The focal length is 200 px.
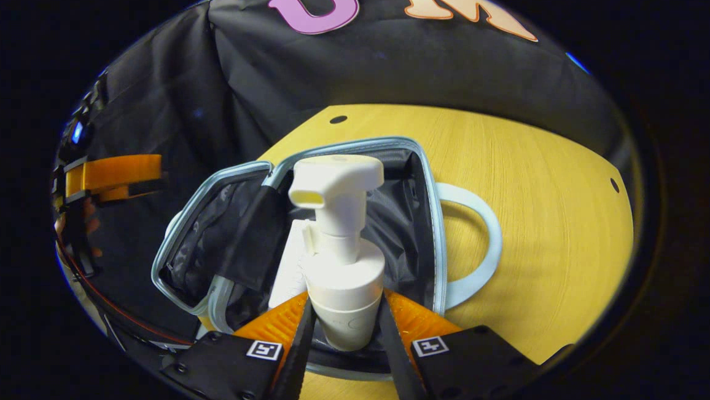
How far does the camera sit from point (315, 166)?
3.15 inches

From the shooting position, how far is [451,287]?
13.4 cm

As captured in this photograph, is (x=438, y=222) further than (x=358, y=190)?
Yes

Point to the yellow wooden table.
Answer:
(535, 196)

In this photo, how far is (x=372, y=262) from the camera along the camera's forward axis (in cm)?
10.2

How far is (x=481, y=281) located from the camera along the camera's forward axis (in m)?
0.126

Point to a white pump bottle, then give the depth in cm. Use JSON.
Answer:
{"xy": [342, 269], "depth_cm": 9.6}

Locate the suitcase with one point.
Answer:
(428,226)

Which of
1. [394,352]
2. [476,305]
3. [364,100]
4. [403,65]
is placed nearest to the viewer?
[394,352]

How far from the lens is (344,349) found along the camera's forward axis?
12.8 cm

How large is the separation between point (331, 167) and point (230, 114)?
99.2cm

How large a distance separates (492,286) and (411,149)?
0.246 m

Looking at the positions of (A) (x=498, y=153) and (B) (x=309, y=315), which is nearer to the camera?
(B) (x=309, y=315)

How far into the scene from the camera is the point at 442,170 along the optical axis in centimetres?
33.6

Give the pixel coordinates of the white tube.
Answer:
(288, 267)

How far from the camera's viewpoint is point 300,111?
741 mm

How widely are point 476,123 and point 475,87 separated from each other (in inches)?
4.94

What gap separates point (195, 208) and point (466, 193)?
48.2cm

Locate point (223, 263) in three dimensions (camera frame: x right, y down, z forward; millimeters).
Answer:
(-152, 82, 180)

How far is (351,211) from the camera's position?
85 millimetres

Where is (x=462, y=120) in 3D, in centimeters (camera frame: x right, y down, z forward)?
(29.7, -24.9, 44.5)
